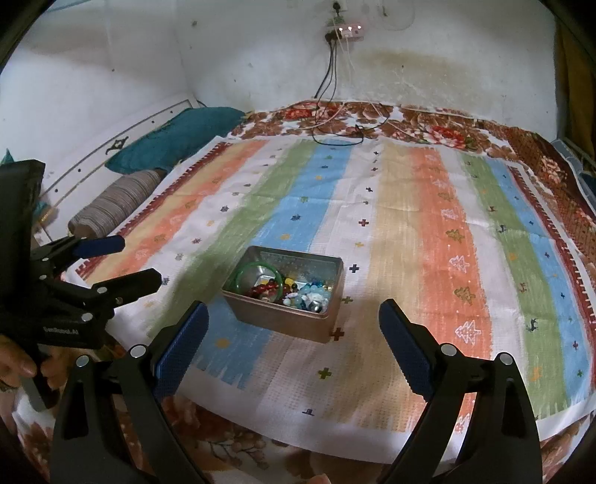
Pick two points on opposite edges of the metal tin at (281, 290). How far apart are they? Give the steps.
Actual size ≈ 11.4 cm
Opposite edges: (273, 330), (291, 250)
Size in the image = √((291 - 273)² + (330 - 250)²) = 82 px
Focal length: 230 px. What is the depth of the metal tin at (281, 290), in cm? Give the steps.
Distance from the camera = focal length × actual size / size in the image = 230 × 11.4 / 82 = 32.0 cm
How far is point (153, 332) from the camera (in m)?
0.299
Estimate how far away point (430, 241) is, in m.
0.372
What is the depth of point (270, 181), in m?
0.609
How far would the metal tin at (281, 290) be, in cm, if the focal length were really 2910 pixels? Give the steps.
Distance from the camera = focal length × actual size / size in the image = 2910 × 11.4 / 82 = 404.6 cm
